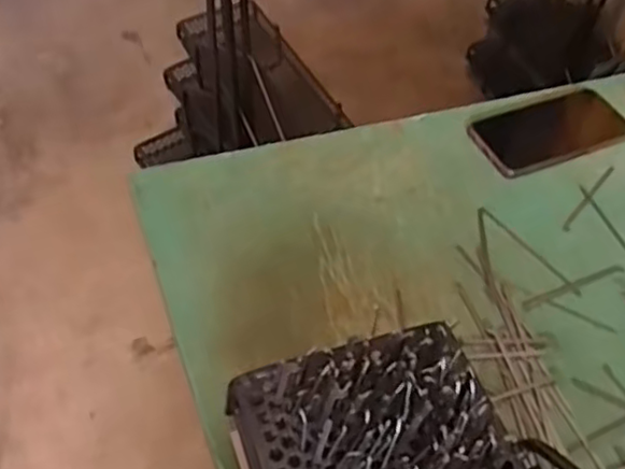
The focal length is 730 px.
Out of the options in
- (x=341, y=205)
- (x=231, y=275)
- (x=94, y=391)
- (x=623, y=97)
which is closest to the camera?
(x=231, y=275)

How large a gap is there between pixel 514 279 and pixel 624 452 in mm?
162

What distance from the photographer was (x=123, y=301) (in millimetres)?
1314

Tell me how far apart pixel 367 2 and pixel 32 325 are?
121.2 centimetres

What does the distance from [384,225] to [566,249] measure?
0.537 ft

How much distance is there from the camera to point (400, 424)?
39.1 cm

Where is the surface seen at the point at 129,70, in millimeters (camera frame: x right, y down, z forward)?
(-416, -373, 1668)

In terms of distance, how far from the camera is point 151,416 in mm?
1135

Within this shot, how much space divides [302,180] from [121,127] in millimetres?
1049

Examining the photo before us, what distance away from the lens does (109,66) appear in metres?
1.705

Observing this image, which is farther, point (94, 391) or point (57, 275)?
point (57, 275)

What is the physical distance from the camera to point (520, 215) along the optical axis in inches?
26.47

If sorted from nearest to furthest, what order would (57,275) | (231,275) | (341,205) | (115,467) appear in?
(231,275)
(341,205)
(115,467)
(57,275)

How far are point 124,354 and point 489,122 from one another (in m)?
0.774

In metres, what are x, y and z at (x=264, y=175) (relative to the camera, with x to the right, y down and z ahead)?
(-0.043, -0.052, 0.655)

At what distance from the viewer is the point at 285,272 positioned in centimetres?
60.0

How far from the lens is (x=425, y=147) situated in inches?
28.42

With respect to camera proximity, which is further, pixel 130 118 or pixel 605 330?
pixel 130 118

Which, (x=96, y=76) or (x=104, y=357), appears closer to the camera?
(x=104, y=357)

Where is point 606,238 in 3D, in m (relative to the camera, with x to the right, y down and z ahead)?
(0.267, 0.003, 0.664)

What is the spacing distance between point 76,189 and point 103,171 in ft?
0.219

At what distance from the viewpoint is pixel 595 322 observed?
60.0cm

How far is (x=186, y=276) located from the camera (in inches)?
22.99
